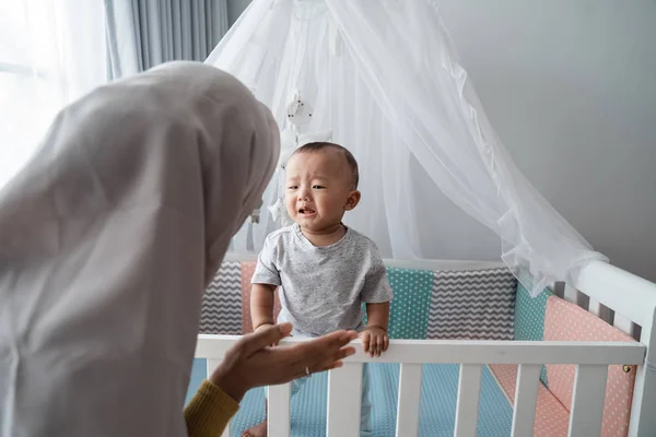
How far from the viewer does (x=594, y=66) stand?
6.27 feet

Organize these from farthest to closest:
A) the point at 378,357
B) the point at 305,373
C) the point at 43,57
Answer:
1. the point at 43,57
2. the point at 378,357
3. the point at 305,373

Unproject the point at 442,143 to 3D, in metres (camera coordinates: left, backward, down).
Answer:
(-0.33, -1.31, -0.22)

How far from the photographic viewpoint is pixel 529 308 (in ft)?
5.46

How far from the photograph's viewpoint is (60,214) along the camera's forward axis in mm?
368

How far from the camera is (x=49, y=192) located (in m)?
0.36

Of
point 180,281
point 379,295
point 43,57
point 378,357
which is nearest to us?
point 180,281

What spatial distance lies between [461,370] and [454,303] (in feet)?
2.87

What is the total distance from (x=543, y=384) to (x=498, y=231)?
2.13 ft

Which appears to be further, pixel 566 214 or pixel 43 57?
pixel 566 214

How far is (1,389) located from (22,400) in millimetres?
19

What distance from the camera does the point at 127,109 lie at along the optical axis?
387 mm

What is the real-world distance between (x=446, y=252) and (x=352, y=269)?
102 cm

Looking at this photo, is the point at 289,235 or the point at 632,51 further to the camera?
the point at 632,51

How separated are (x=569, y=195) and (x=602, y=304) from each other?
82 centimetres

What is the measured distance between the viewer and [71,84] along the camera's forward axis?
1.45 m

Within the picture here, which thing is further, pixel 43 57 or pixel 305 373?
pixel 43 57

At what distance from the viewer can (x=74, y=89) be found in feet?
4.78

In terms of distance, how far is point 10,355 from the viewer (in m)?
0.34

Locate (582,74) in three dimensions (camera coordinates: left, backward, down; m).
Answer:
(-1.08, -1.92, -0.61)

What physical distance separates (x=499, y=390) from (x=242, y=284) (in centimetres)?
102

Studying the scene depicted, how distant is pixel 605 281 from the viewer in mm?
1227

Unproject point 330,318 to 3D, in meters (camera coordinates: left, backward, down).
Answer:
(-0.01, -1.21, 0.27)
